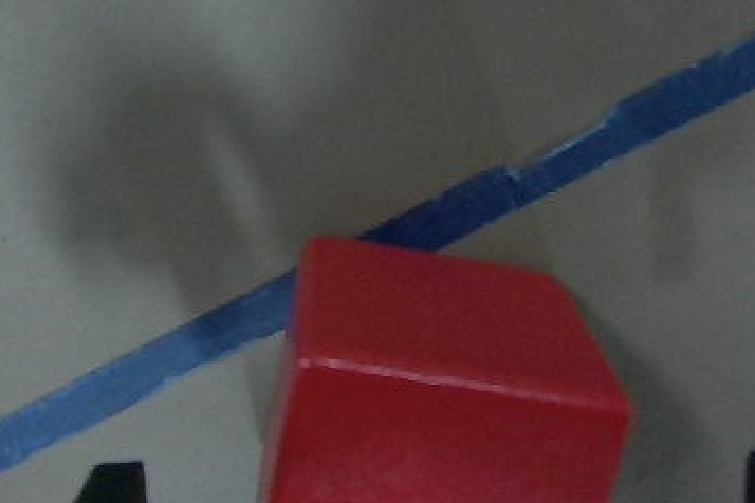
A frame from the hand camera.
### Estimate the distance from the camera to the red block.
13.2 cm

